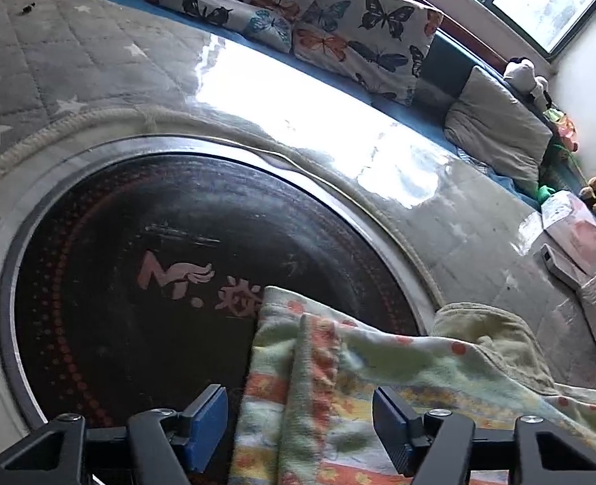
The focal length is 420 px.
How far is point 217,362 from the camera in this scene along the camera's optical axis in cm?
17.5

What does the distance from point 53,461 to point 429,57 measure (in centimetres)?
202.1

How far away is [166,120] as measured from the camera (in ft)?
0.888

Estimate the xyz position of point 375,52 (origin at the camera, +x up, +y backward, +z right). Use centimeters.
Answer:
(81.3, -163.3, 32.3)

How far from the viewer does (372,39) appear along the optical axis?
5.268ft

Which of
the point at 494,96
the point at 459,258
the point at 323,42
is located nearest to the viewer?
the point at 459,258

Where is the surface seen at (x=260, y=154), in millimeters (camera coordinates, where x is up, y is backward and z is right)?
(63, -297, -27)

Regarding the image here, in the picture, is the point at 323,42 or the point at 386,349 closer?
the point at 386,349

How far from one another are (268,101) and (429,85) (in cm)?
170.6

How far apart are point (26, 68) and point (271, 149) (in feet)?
0.650

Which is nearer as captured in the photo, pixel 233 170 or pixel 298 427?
pixel 298 427

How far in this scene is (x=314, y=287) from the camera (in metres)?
0.235

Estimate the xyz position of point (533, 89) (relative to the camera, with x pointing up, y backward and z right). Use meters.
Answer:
(0.852, -1.882, 1.236)

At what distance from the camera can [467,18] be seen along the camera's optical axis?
2224 millimetres

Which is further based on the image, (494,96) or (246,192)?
(494,96)

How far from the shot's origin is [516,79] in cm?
188.1

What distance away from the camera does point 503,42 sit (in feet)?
7.566

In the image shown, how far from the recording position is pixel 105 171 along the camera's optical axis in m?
0.216

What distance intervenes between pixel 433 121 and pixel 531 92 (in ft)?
2.157

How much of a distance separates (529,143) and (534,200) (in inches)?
12.68

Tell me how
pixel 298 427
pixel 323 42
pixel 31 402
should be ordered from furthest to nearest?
1. pixel 323 42
2. pixel 298 427
3. pixel 31 402

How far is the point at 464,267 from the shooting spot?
0.332 m

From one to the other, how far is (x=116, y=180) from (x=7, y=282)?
0.288 ft
